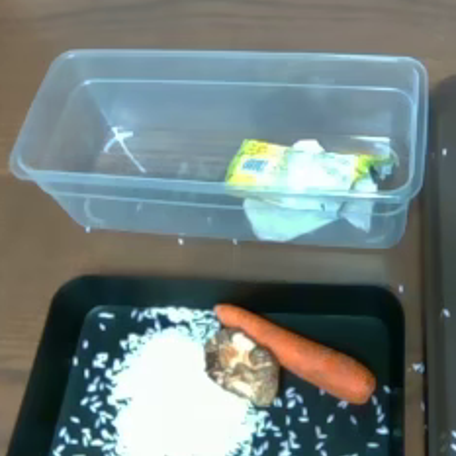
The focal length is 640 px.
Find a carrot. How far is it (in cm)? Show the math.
Location: (308, 359)
Opposite edges: (216, 313), (372, 391)
Span in pixels = √((372 − 216)² + (391 − 313)²) = 174 px
Physical span ≈ 13.2 cm
Depth = focal length × physical span ÷ span in pixels = 640 × 13.2 ÷ 174 = 48.6 cm
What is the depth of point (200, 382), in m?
0.478
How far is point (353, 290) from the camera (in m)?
0.494
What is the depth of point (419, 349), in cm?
47.5
